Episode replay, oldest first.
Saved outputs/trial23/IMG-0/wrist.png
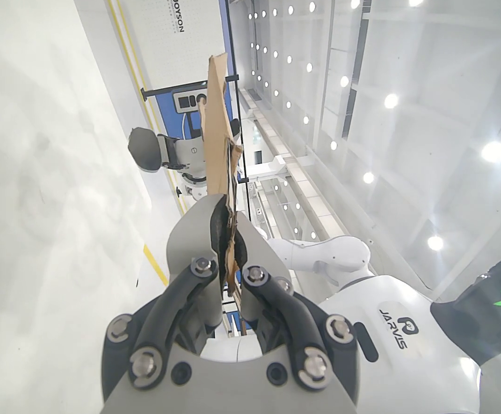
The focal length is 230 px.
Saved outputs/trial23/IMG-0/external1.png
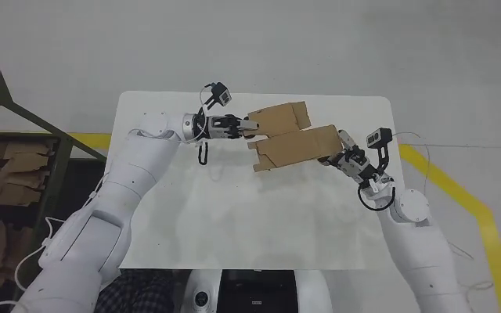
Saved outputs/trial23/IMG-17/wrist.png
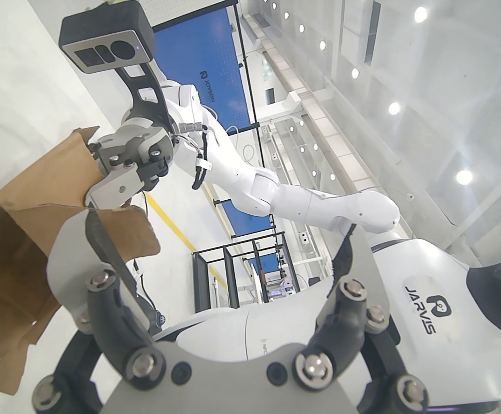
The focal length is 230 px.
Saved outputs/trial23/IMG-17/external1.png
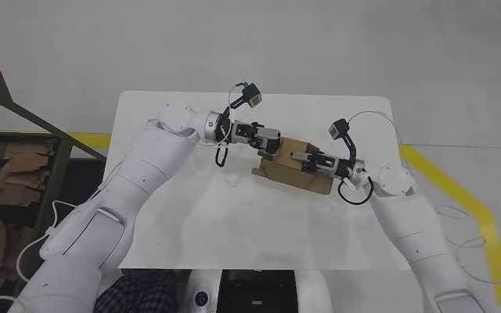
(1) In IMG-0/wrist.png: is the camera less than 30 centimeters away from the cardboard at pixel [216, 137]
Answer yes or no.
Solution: yes
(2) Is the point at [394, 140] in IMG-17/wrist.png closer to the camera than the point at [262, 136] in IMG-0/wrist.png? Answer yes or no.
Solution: yes
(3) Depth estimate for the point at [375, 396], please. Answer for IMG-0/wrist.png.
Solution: 35 centimeters
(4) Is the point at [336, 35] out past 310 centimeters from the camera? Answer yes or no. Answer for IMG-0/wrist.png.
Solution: yes
